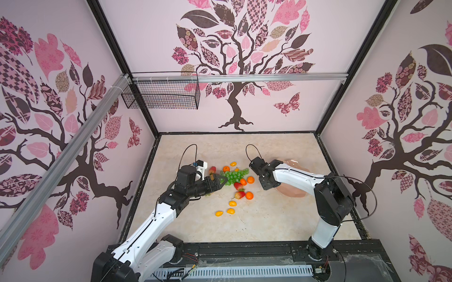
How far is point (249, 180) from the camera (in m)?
0.971
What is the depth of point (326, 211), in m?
0.489
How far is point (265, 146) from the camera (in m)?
1.164
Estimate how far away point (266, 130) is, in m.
1.267
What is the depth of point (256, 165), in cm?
74.9
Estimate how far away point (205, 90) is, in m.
1.026
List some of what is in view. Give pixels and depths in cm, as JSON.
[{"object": "black base frame rail", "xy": [355, 258], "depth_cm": 74.5}, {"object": "black wire basket", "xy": [153, 87], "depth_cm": 94.3}]
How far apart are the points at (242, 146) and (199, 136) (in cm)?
32.7
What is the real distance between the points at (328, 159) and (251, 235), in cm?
74.5
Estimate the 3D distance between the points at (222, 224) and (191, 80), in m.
0.766
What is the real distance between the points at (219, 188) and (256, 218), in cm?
31.7
